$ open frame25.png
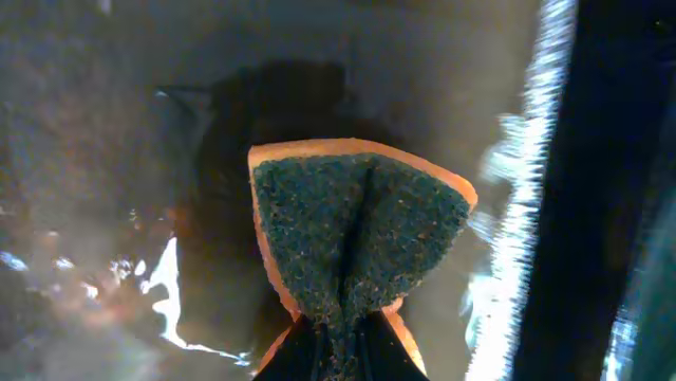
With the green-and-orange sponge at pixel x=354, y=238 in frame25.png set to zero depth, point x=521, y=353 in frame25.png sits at five centimetres.
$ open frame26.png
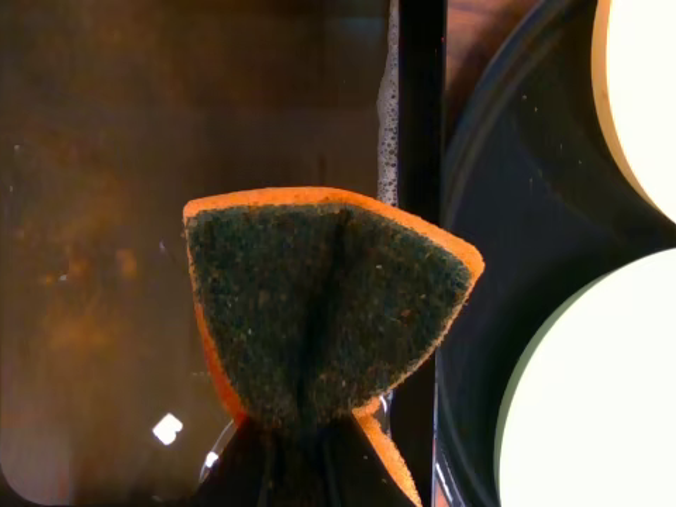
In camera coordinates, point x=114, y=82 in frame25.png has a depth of nine centimetres.
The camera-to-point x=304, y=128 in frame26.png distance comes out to nineteen centimetres.
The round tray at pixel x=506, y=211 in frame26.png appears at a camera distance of twenty-one centimetres.
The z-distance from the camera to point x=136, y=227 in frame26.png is eighteen centimetres.
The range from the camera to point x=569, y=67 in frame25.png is eleven centimetres.
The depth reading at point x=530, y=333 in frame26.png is twenty-one centimetres.
